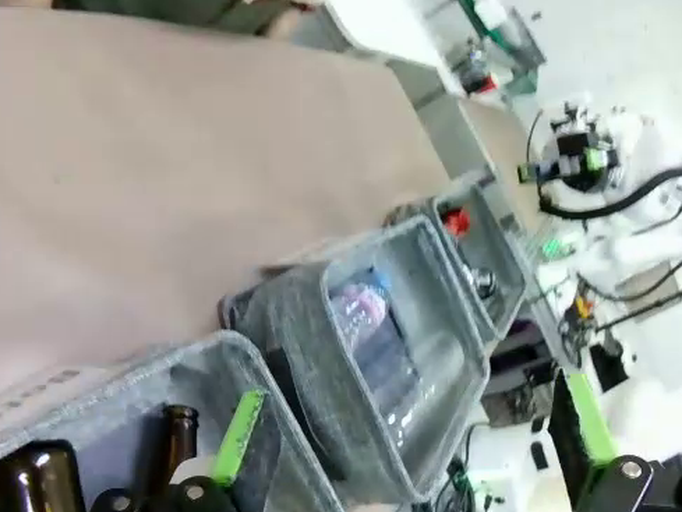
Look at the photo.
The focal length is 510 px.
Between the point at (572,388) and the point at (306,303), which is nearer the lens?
the point at (572,388)
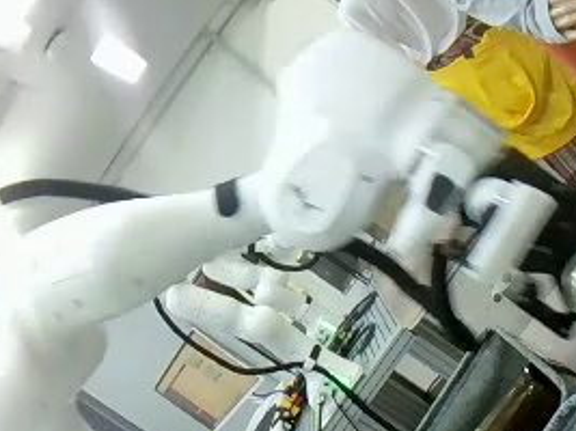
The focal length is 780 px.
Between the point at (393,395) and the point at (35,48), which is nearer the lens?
the point at (393,395)
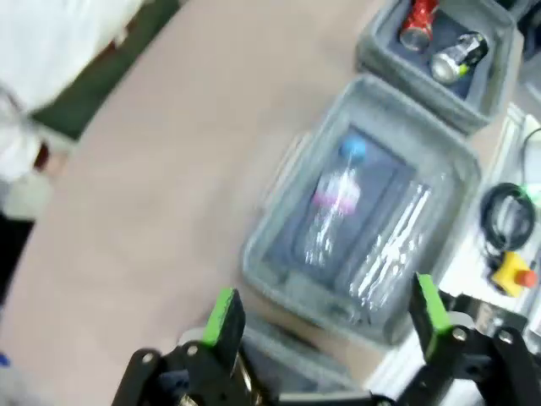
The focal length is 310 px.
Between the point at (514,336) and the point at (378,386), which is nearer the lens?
the point at (514,336)
